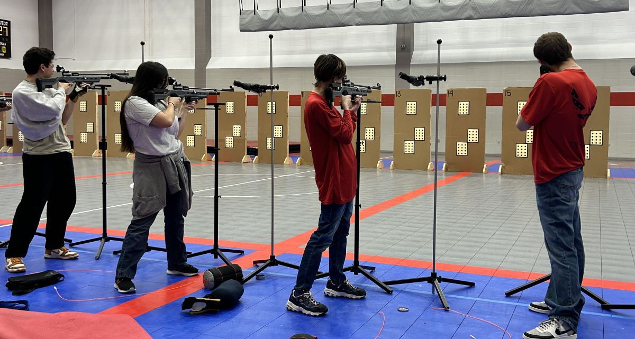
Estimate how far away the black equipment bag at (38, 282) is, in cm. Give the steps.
Endpoints: (5, 286), (64, 275)
Real size ≈ 40.5 cm
Size in the image = √((64 - 5)² + (286 - 275)²) = 60 px
Focal length ≈ 560 px
Depth = focal length · real size / size in the image = 560 · 40.5 / 60 = 378.0 cm
